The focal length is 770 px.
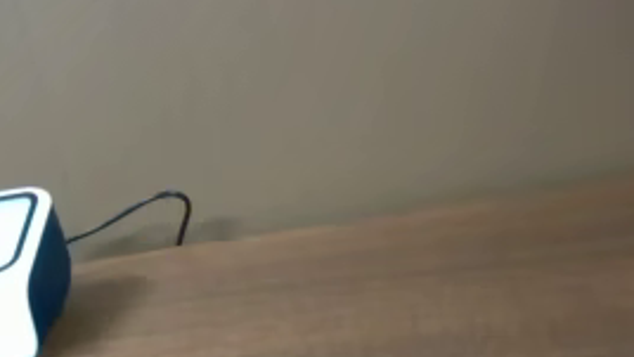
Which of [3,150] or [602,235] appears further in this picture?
[3,150]

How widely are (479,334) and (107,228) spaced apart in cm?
33.7

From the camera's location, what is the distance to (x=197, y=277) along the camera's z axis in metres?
0.580

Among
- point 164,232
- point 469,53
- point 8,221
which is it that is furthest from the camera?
point 164,232

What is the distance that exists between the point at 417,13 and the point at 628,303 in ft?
0.841

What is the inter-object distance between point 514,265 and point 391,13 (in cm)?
20.6

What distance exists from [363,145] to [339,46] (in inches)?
3.18

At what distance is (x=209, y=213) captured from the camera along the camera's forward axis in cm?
63.8

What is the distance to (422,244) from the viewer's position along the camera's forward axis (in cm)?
56.9

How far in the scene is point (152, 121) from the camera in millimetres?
610

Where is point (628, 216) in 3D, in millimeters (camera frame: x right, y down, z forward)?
(216, 28, 556)

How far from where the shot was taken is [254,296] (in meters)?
0.536

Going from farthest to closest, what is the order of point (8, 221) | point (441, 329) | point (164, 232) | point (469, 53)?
1. point (164, 232)
2. point (469, 53)
3. point (8, 221)
4. point (441, 329)

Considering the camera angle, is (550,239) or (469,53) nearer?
(550,239)

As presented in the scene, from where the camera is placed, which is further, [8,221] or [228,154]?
[228,154]

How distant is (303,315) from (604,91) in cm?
29.4

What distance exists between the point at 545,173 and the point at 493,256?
12.6 centimetres

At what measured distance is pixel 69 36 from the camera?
586 mm

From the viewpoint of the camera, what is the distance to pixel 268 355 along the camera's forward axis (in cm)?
46.5

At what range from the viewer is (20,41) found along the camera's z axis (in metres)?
0.587

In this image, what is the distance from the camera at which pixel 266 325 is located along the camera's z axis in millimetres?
499

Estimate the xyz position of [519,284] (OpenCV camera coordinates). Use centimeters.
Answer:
(12.7, 6.8, 49.3)

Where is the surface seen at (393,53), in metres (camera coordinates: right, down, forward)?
(0.056, -0.093, 0.595)
